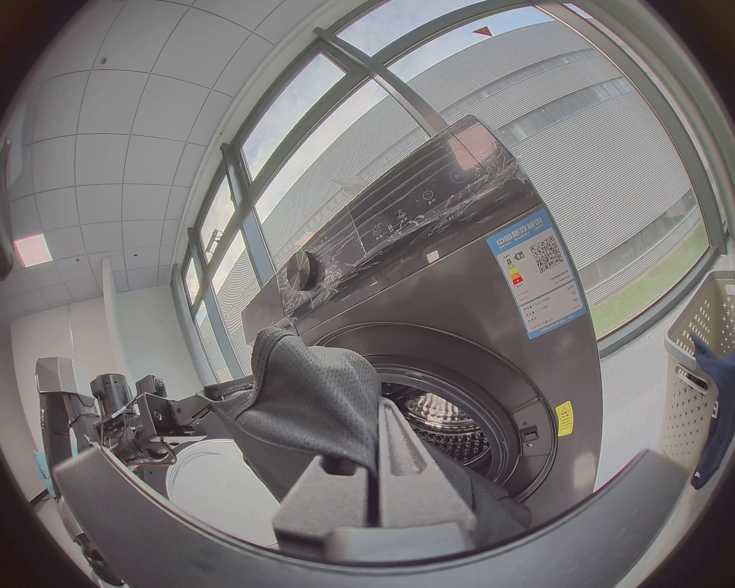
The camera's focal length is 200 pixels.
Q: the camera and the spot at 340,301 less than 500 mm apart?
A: Yes
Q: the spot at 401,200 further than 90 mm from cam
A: Yes
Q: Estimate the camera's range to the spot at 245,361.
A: 2119 mm
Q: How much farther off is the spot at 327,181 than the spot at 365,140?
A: 163 mm
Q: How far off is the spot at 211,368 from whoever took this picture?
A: 2740 mm
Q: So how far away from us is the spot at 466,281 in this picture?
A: 185 mm
